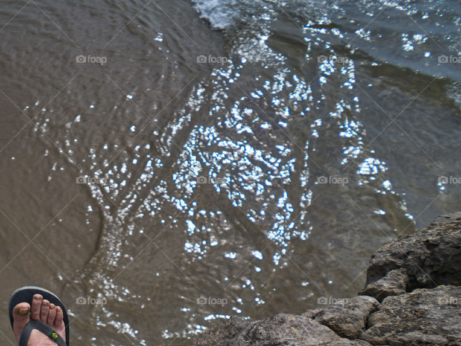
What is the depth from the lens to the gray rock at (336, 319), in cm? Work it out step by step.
Opposite edges: (302, 314), (370, 314)
Physical size across the line of sight ≈ 11.3 cm
Size in the image = 370 - 302 = 68 px
Focal length ≈ 610 px
Depth = focal length · physical size / size in the image = 610 · 11.3 / 68 = 101.4 cm
